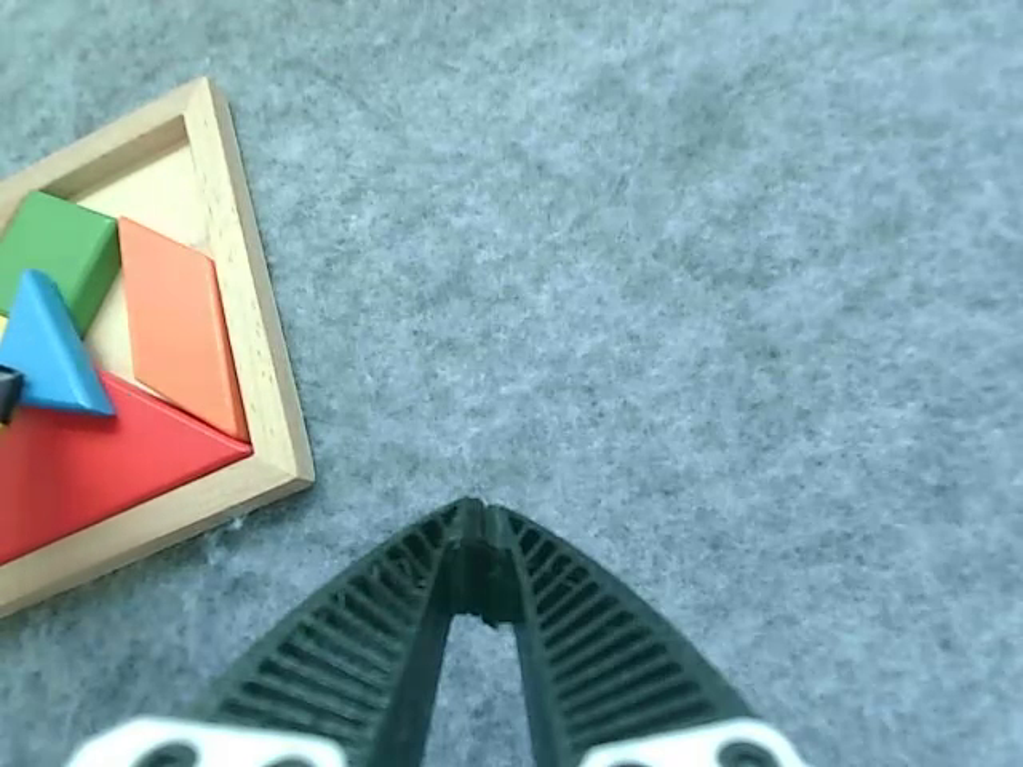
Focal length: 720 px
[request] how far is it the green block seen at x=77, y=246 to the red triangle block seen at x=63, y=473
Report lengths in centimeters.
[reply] 6.1 cm.
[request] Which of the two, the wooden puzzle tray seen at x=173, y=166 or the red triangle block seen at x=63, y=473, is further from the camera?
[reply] The wooden puzzle tray.
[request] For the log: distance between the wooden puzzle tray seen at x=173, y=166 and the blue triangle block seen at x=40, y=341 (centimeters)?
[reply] 6.1 cm.
